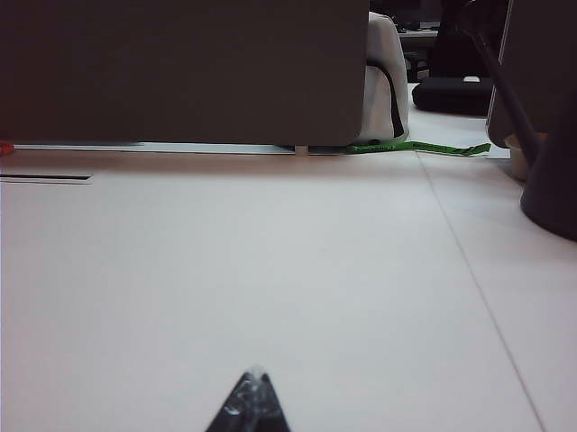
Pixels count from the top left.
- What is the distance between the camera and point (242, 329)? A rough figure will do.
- 34 cm
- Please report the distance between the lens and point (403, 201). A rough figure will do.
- 56 cm
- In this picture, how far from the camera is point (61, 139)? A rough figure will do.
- 76 cm
